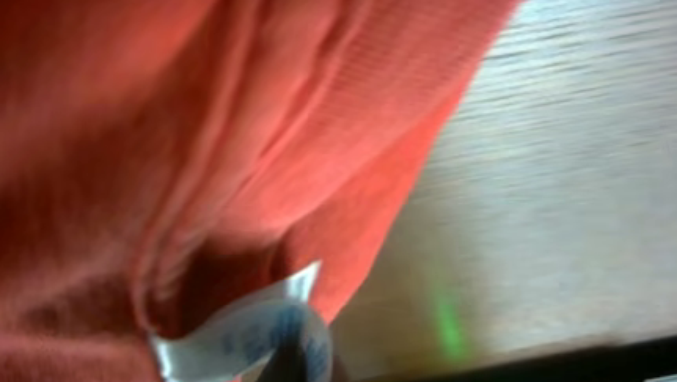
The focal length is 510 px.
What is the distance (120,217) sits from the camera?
10.3 centimetres

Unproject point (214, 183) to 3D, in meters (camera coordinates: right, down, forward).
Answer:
(-0.025, -0.002, 0.101)

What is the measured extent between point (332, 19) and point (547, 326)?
22.3 centimetres

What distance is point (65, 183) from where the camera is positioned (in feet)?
0.309

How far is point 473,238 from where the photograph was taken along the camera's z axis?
168 mm

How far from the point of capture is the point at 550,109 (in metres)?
0.124

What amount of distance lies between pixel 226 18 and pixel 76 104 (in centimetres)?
2.9

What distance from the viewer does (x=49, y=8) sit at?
0.070m

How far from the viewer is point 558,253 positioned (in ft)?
0.627

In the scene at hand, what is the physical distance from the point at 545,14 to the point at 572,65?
18mm

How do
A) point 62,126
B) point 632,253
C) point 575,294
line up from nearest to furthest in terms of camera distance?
point 62,126 → point 632,253 → point 575,294

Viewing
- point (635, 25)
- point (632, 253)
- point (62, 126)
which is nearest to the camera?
point (62, 126)

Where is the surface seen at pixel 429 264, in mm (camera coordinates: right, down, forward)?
(31, 25, 178)

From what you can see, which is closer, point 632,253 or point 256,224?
point 256,224

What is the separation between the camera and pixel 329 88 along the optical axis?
0.094 meters

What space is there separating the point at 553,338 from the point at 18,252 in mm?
258

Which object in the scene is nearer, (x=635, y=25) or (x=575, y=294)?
(x=635, y=25)

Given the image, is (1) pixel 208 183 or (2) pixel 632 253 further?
(2) pixel 632 253

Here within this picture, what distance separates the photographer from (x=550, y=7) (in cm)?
9.9

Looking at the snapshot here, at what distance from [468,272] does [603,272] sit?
0.067m

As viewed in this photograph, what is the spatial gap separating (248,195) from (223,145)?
0.053 feet

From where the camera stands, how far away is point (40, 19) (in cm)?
7.0

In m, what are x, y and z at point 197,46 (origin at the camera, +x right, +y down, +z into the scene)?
(-0.023, -0.023, 0.081)
